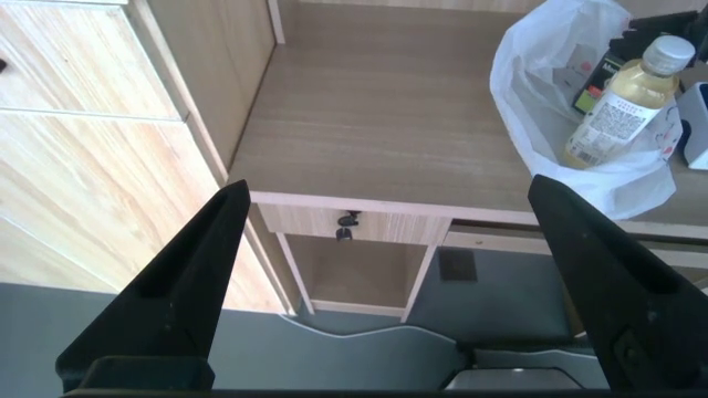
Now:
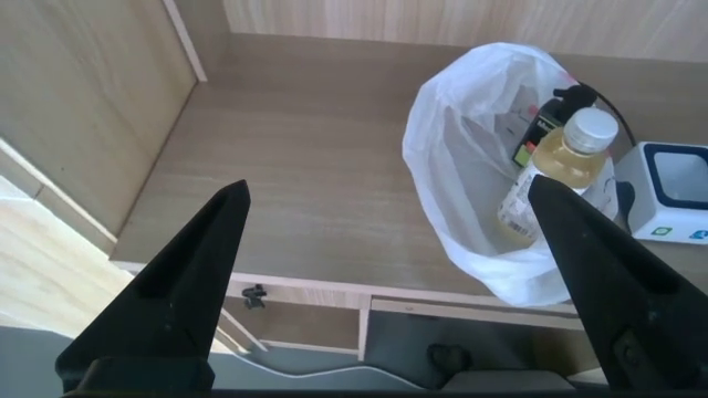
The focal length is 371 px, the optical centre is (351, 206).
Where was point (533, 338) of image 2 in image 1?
[567, 300]
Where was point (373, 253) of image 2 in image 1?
[458, 182]
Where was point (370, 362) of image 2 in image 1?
[413, 321]
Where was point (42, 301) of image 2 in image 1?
[128, 251]
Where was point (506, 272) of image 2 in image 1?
[592, 184]
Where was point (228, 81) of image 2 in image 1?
[303, 43]
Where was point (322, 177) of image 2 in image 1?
[403, 121]
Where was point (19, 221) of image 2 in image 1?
[157, 149]
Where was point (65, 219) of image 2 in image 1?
[199, 146]
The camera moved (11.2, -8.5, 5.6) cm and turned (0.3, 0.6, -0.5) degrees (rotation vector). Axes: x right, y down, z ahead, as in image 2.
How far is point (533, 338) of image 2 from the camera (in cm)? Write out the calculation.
In image 1: (567, 300)
Lens distortion: small
Without the rotation = (567, 300) rotated by (-0.3, -0.6, 0.5) degrees = (561, 303)
Parallax in y = 303 - 338 = -35 px
Pixels from centre = 303 - 206 = 97 px
Depth = (focal length * move down - pixels from centre * move ahead) / parallax = (371 * (-8.5) - 97 * 5.6) / (-35) = (-3153.5 - 543.2) / (-35) = -3696.7 / (-35) = 105.6 cm
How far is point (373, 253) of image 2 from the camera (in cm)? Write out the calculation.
In image 1: (458, 182)
Lens distortion: small
Without the rotation = (458, 182) rotated by (-0.3, -0.6, 0.5) degrees = (454, 185)
Parallax in x = 454 - 373 = 81 px
Pixels from centre = 454 - 351 = 103 px
Depth = (focal length * move right - pixels from centre * move ahead) / parallax = (371 * 11.2 - 103 * 5.6) / 81 = (4155.2 - 576.8) / 81 = 3578.4 / 81 = 44.2 cm
